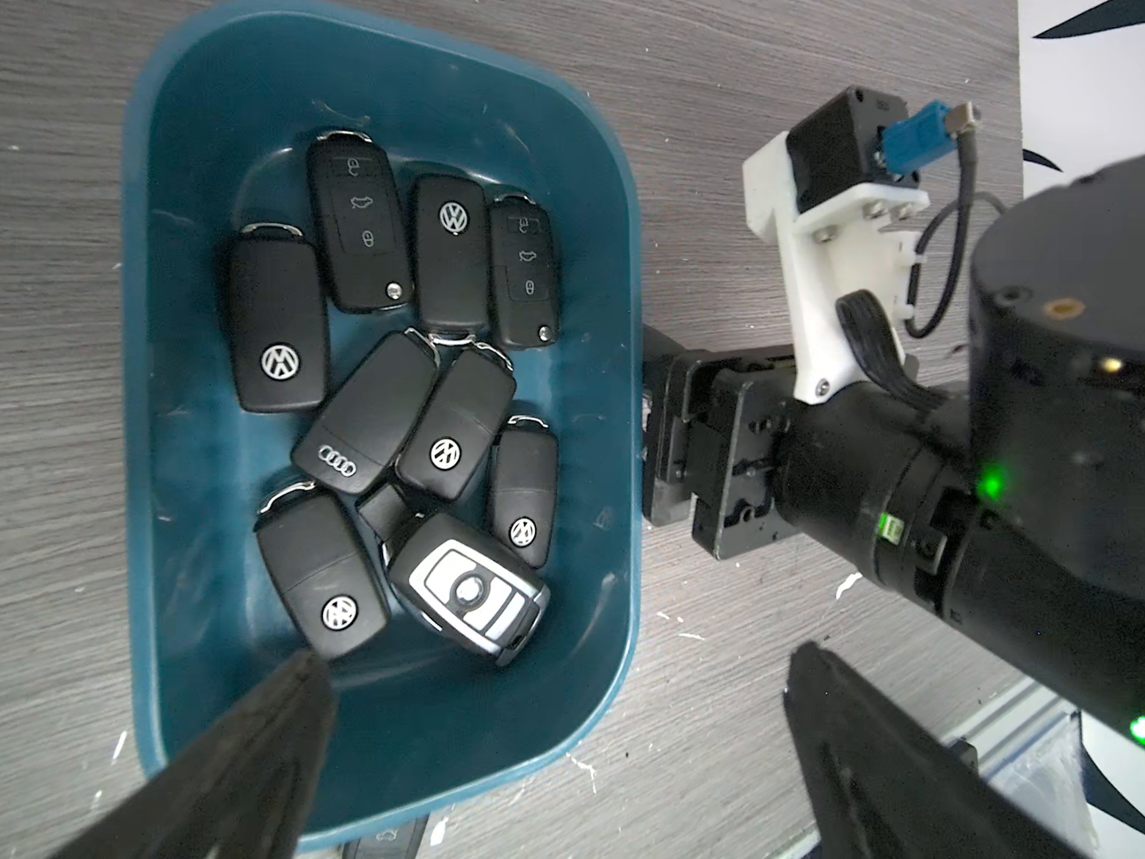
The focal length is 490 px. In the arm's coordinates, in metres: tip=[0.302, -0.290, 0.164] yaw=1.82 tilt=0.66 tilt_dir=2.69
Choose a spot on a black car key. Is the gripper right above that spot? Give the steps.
Black car key: pixel (352, 178)
Going straight down, the gripper lands at: (419, 543)
Offset right in the image ≈ -0.026 m
Offset up in the image ≈ 0.137 m
Image right, in the arm's axes = (cos(yaw), sin(yaw)) = (cos(1.82), sin(1.82)) = (-0.247, 0.969)
Image up, in the arm's axes = (-sin(yaw), cos(yaw)) = (-0.969, -0.247)
Move = offset right * image right + offset up * image up = -0.026 * (-0.247, 0.969) + 0.137 * (-0.969, -0.247) = (-0.126, -0.059) m
Target = tip + move = (0.302, -0.290) + (-0.126, -0.059) = (0.176, -0.349) m
Distance to move = sqrt((-0.126)^2 + (-0.059)^2) = 0.139 m
Lined up (within 0.02 m)? 0.139 >= 0.02, so no
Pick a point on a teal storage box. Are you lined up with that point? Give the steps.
Teal storage box: pixel (279, 67)
Going straight down, the gripper lands at: (419, 543)
Offset right in the image ≈ -0.051 m
Offset up in the image ≈ 0.157 m
Image right, in the arm's axes = (cos(yaw), sin(yaw)) = (cos(1.82), sin(1.82)) = (-0.247, 0.969)
Image up, in the arm's axes = (-sin(yaw), cos(yaw)) = (-0.969, -0.247)
Move = offset right * image right + offset up * image up = -0.051 * (-0.247, 0.969) + 0.157 * (-0.969, -0.247) = (-0.140, -0.088) m
Target = tip + move = (0.302, -0.290) + (-0.140, -0.088) = (0.162, -0.378) m
Distance to move = sqrt((-0.140)^2 + (-0.088)^2) = 0.165 m
Lined up (within 0.02 m)? 0.165 >= 0.02, so no
